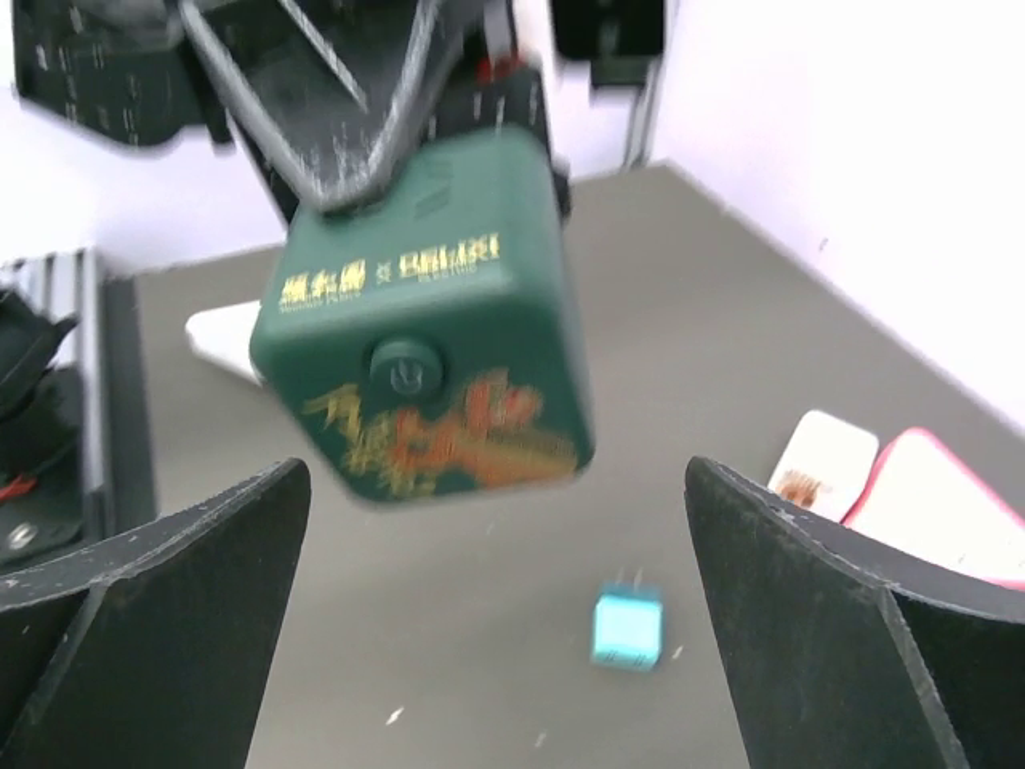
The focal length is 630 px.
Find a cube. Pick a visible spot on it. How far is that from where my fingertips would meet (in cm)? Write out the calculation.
Where the fingertips would meet: pixel (496, 475), depth ~ 14.9 cm
Cube: pixel (628, 612), depth ~ 40.5 cm
Ahead = object depth - fingertip depth = 40.5 - 14.9 = 25.6 cm
Right of the fingertips ~ 7.9 cm
Down from the fingertips ~ 12.4 cm
Straight-line distance = sqrt(ahead**2 + right**2 + down**2) = sqrt(25.6**2 + 7.9**2 + 12.4**2) = 29.5 cm
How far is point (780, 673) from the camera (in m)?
0.099
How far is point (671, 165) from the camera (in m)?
0.892
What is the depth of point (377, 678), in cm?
39.7
